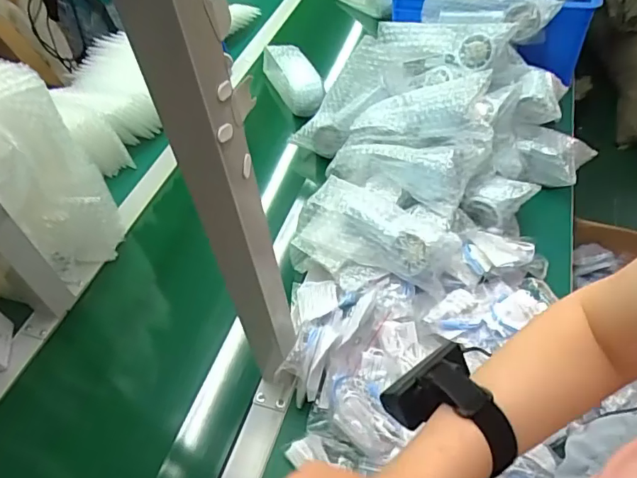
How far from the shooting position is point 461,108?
661 millimetres

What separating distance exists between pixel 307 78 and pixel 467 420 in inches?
31.78

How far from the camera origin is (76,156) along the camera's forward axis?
2.238 ft

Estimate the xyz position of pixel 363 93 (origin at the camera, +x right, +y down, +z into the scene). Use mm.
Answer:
(71, -229, 794)

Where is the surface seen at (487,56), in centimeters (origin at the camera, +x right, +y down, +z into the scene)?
(24.1, -26.0, 71.8)

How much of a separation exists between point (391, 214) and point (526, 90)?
302mm

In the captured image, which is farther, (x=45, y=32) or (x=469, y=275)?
(x=45, y=32)

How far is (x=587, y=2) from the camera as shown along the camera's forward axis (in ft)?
2.56

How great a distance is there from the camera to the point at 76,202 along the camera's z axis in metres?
0.68

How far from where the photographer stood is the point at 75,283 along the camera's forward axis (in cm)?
72.0

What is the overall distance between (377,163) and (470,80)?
163mm

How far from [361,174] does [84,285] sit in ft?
1.43

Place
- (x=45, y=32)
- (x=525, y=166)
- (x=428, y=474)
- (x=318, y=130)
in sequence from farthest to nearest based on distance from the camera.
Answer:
(x=45, y=32)
(x=318, y=130)
(x=525, y=166)
(x=428, y=474)

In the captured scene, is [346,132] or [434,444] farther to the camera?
[346,132]

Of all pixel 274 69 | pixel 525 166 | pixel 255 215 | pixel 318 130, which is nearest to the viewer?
pixel 255 215

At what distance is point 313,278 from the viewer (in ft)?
2.24

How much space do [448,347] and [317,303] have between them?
27.8 cm

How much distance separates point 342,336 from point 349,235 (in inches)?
5.28

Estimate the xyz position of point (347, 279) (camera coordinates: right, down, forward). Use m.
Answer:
(0.037, 0.051, 0.636)

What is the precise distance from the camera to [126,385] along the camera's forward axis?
0.87m

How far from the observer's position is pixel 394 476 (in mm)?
300

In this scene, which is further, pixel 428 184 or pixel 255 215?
pixel 428 184

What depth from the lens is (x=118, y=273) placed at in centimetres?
80.4
